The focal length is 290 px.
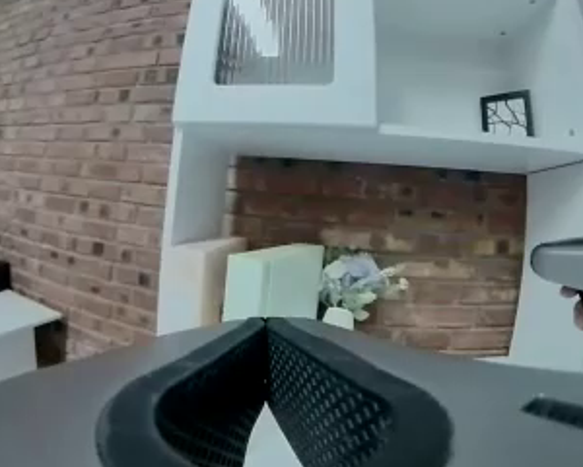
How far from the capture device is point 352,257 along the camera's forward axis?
63.7 cm

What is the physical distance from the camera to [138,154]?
73.9 centimetres

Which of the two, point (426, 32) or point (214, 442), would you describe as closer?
point (214, 442)

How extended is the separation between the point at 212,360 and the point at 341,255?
0.604 m

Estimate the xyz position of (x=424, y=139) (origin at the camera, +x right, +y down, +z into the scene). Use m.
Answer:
(0.193, -0.129, 0.390)

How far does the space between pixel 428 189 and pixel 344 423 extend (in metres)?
0.693

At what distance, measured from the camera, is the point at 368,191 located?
2.258 ft

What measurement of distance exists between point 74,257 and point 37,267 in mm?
193

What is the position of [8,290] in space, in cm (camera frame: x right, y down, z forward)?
(-99.6, 25.9, 80.2)

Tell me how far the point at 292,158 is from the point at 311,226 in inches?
6.75

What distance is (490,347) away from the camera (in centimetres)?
69.2

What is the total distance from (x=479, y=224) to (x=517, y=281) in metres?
0.187

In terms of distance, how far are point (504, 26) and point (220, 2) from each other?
616 millimetres

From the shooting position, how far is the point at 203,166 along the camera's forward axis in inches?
19.82

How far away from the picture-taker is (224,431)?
0.089 meters

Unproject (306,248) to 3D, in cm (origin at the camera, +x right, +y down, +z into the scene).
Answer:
(2.8, 2.8, 56.5)

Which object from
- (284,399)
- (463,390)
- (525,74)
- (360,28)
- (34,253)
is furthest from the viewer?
(34,253)

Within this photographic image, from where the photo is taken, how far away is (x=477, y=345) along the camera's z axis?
69.5cm

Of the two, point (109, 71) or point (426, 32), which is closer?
point (426, 32)

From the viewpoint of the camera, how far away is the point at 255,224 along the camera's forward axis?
720 millimetres

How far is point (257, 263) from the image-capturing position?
15.28 inches

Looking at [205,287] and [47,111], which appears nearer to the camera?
[205,287]

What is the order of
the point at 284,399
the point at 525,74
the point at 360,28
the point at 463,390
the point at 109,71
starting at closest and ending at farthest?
the point at 463,390
the point at 284,399
the point at 360,28
the point at 525,74
the point at 109,71
